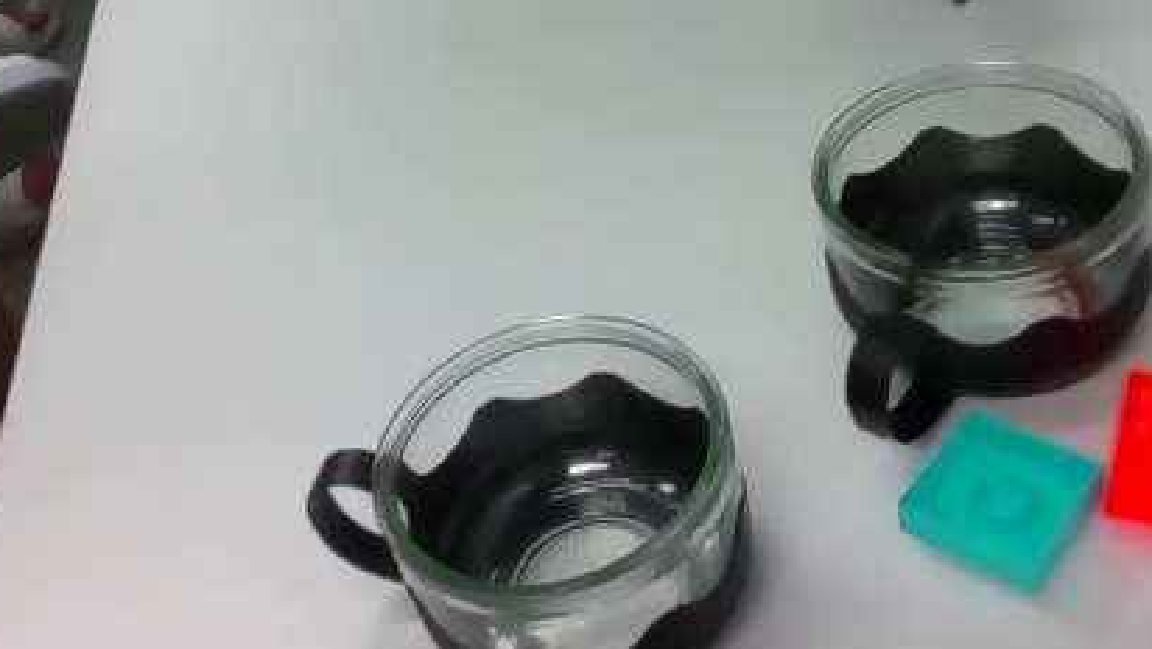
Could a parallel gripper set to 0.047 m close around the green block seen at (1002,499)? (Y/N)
Y
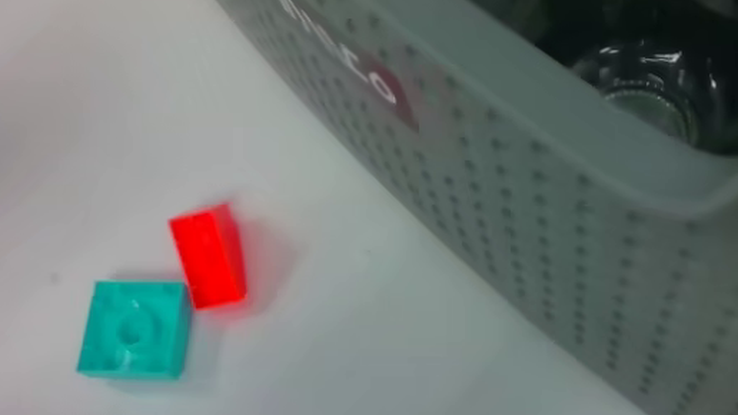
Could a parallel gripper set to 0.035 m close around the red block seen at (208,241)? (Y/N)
Y
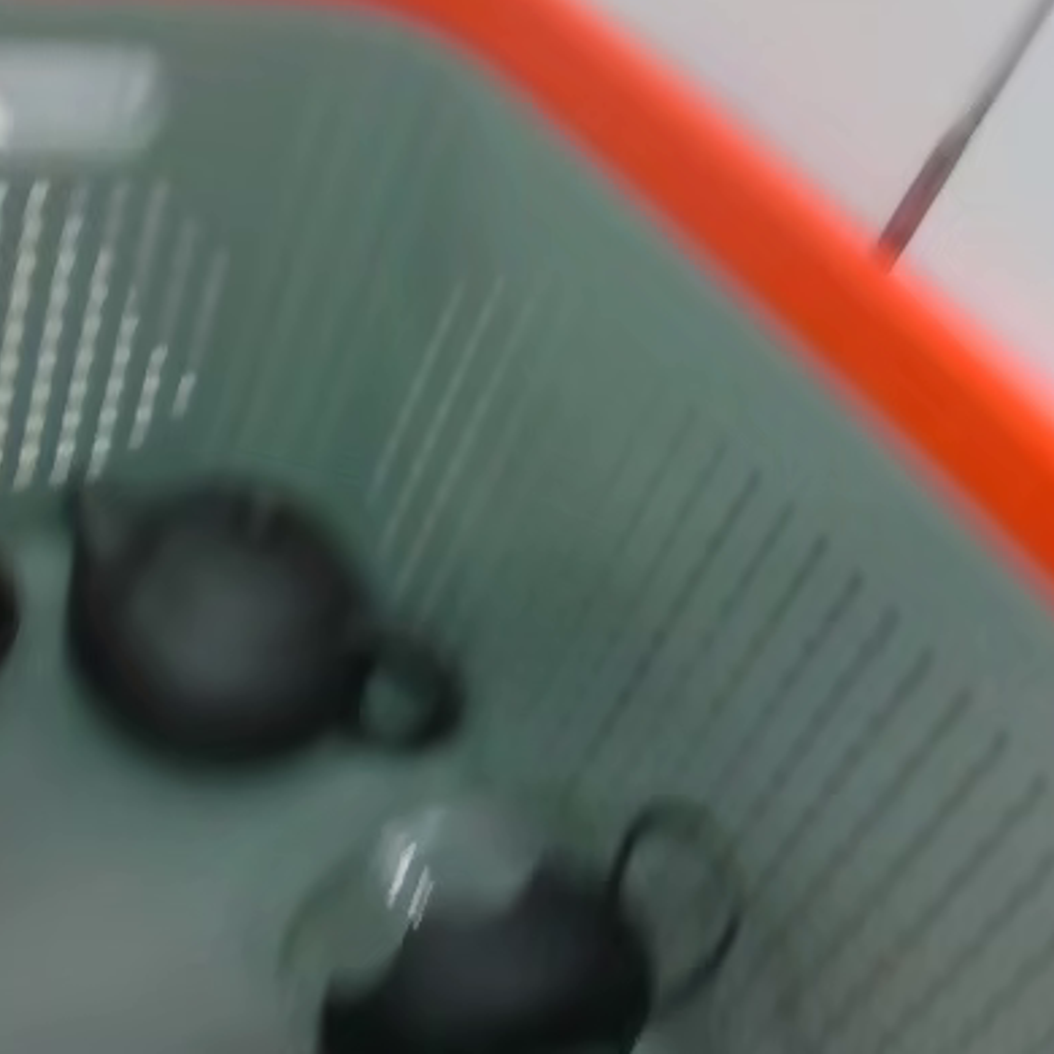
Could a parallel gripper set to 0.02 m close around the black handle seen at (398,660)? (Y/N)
N
